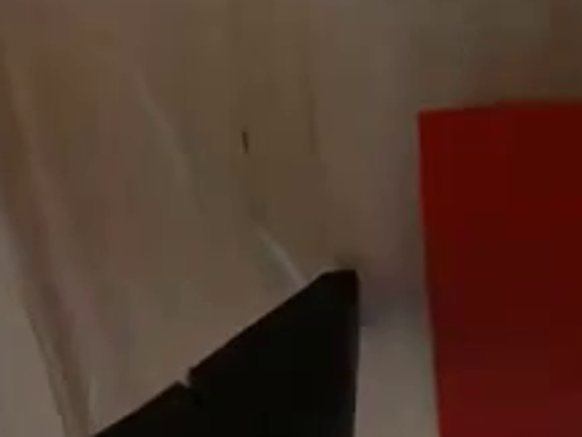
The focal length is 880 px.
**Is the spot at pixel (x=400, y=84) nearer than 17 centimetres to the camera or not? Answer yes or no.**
Yes

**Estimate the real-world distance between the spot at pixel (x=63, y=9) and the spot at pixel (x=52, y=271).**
3.4 centimetres

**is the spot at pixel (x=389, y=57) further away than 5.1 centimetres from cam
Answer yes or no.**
Yes

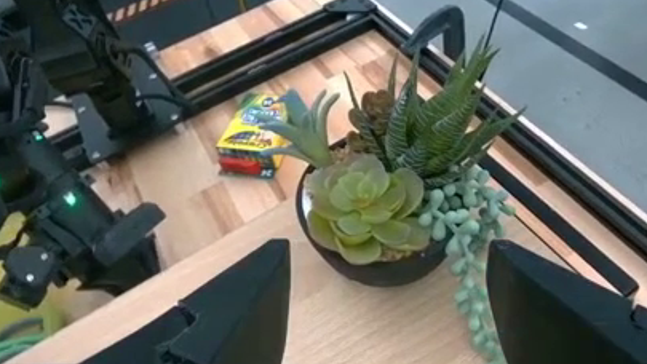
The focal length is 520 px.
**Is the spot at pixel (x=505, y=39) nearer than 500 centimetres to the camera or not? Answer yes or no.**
Yes

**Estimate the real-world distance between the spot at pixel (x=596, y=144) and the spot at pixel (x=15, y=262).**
168.4 centimetres

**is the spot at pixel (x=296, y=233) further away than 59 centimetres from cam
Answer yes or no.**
No

